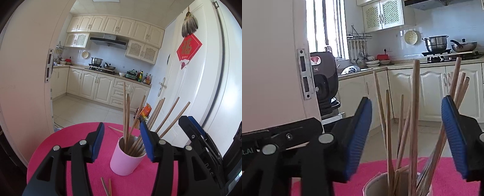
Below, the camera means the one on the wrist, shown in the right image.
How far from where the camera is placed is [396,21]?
8.512 feet

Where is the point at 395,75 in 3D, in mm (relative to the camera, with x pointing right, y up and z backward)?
(418, 293, -2516)

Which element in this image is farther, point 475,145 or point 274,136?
point 274,136

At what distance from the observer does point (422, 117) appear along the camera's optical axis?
95.27 inches

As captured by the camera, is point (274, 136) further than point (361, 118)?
Yes

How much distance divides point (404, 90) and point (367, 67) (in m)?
0.774

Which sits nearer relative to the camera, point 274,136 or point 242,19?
point 274,136

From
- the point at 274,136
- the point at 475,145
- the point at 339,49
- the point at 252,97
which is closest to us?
the point at 475,145

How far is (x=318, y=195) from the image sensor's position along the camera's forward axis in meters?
0.065

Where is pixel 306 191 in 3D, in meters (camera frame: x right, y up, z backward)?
(-0.022, -0.036, -0.066)

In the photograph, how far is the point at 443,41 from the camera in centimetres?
221.1

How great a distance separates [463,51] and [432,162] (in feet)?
7.056

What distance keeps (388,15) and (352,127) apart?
9.354 feet

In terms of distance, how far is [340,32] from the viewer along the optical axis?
283.1 centimetres

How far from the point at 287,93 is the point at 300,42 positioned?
0.499ft

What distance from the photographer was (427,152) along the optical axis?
1.770 meters

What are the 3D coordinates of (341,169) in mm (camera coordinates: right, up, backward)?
(-10, -30, -80)

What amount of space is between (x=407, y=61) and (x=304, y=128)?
2.780m

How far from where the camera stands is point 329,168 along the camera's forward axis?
0.080 m

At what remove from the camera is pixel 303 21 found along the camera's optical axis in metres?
0.537

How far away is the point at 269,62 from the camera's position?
475 millimetres

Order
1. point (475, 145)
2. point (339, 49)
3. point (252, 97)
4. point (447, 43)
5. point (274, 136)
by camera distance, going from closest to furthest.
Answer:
point (475, 145) < point (274, 136) < point (252, 97) < point (447, 43) < point (339, 49)

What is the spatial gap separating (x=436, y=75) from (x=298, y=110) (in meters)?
1.890
